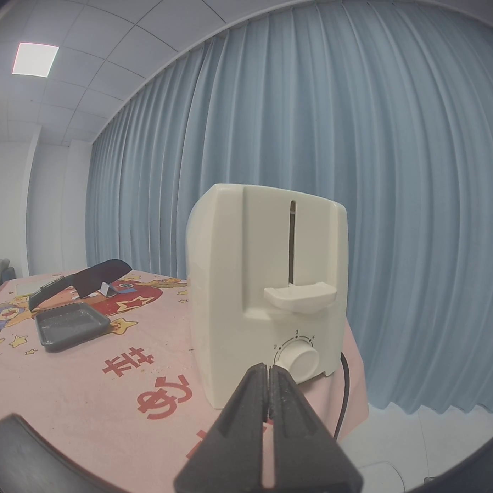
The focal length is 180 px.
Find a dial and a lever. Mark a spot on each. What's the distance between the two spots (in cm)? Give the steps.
Dial: pixel (298, 360), depth ≈ 12.0 cm
Lever: pixel (298, 296), depth ≈ 11.0 cm
Gap in the image plane ≈ 4.8 cm
Depth gap = 12.0 - 11.0 = 1.0 cm
Distance = √(gap in the image plane² + depth gap²) = √(4.8² + 1.0²) = 4.9 cm
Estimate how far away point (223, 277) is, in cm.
10.6
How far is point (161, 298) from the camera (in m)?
0.368
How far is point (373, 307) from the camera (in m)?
0.776
